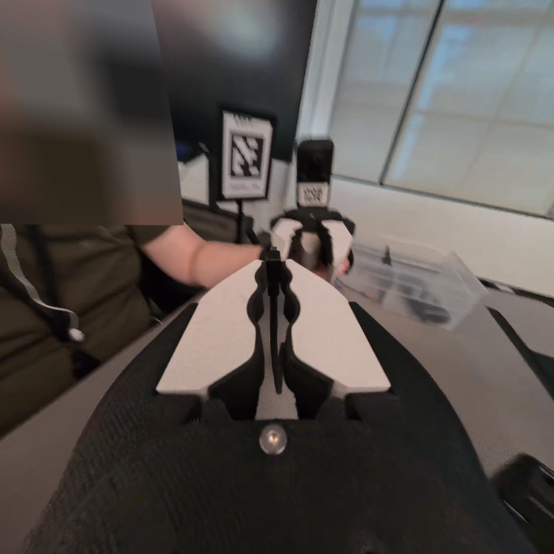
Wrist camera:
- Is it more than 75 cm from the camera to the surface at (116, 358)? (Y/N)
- N
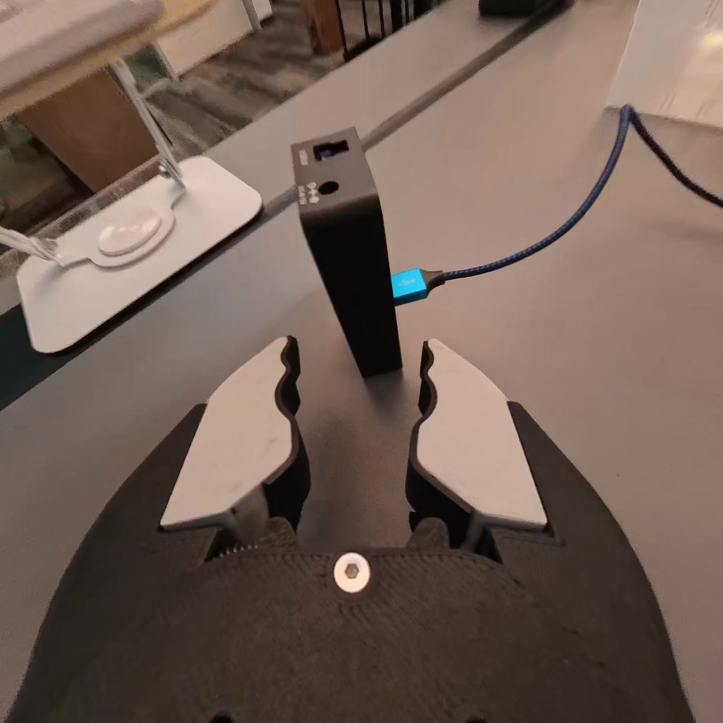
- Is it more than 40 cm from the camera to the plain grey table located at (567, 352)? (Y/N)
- N
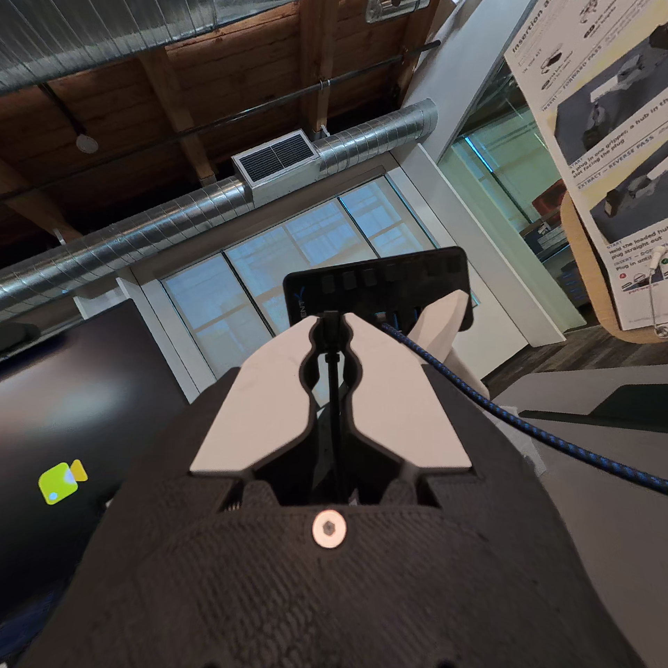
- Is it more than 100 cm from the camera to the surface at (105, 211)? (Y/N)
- Y
